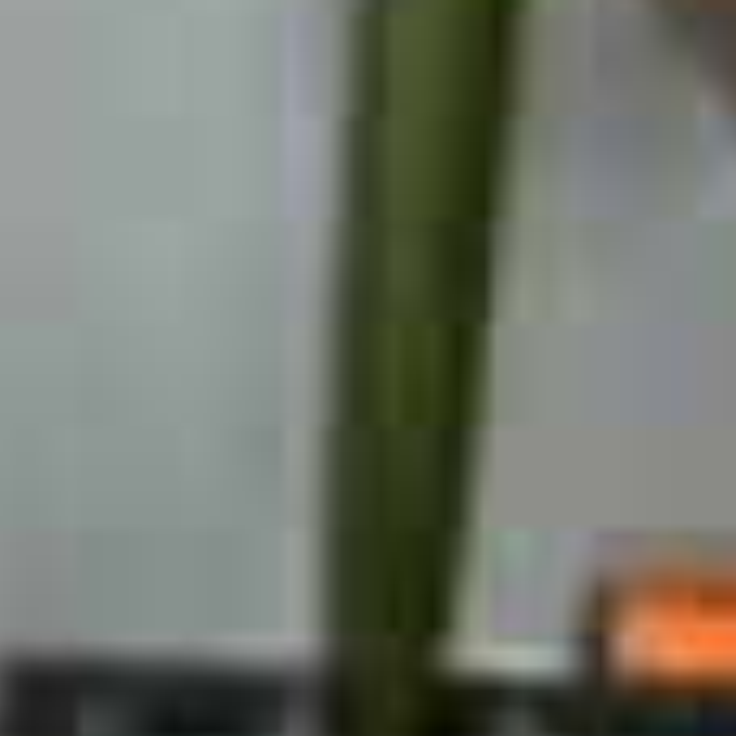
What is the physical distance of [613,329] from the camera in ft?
1.262

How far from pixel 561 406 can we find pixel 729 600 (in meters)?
0.053

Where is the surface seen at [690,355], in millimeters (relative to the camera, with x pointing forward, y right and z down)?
(388, 63, -2)

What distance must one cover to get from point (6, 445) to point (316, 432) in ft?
0.203

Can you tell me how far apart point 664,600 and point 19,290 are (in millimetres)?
143

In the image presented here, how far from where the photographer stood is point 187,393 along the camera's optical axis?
385mm

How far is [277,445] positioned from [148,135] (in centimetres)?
6.8

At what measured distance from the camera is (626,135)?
368 millimetres

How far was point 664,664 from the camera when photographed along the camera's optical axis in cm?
39.5

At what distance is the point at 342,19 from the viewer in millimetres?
357

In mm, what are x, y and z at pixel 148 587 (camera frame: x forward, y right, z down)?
(402, -46, 46)

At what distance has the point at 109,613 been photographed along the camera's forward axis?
404 mm

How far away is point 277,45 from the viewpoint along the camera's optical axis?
0.358 metres

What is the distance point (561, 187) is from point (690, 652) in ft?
0.321

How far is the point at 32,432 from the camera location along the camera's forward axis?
386 millimetres

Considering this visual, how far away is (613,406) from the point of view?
1.284ft

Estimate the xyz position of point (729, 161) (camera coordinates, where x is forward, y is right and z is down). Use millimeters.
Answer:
(372, 67, -38)

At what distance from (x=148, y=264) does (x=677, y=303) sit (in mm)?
102
